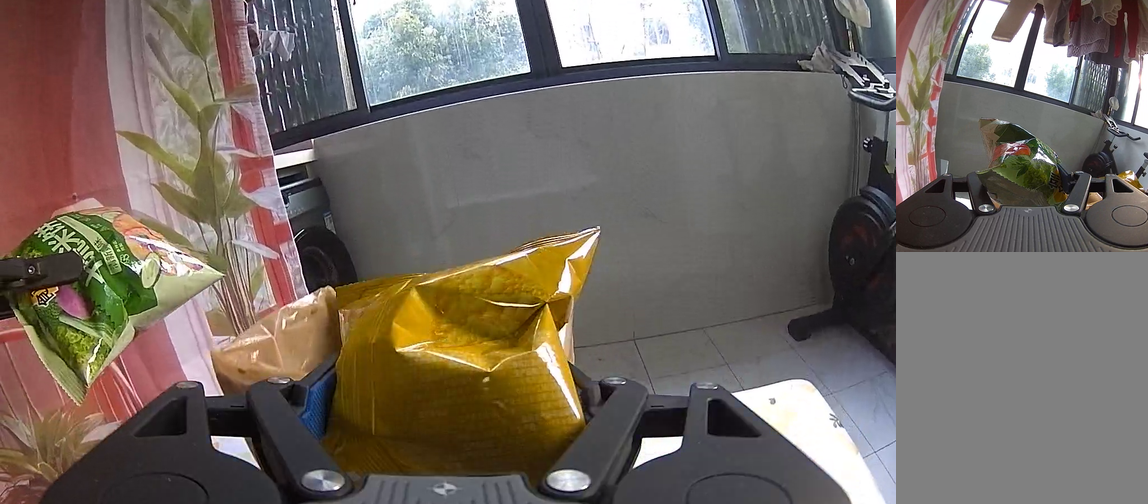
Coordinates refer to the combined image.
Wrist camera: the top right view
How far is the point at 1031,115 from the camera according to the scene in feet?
5.12

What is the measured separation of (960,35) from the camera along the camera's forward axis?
4.200 ft

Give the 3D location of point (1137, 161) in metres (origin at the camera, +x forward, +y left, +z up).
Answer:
(1.309, -1.392, -0.416)

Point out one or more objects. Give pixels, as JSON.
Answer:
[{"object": "green packet", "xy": [1020, 162]}]

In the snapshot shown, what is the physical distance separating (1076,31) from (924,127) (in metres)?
1.51

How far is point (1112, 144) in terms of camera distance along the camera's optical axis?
1.55 metres

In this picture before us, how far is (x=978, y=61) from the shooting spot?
140.5cm

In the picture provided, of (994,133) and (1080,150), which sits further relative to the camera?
(1080,150)

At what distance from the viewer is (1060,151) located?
5.876 ft

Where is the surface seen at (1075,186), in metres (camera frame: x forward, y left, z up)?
(0.078, -0.032, -0.036)

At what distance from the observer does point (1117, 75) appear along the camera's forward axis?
6.385 feet

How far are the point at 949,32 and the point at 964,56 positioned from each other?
916 millimetres

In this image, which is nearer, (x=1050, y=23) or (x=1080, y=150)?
(x=1050, y=23)

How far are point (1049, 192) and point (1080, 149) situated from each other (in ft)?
6.47

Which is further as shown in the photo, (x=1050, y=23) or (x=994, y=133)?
(x=1050, y=23)

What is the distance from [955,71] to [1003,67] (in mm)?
523

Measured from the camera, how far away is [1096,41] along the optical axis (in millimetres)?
1011

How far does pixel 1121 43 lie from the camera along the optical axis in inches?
32.95
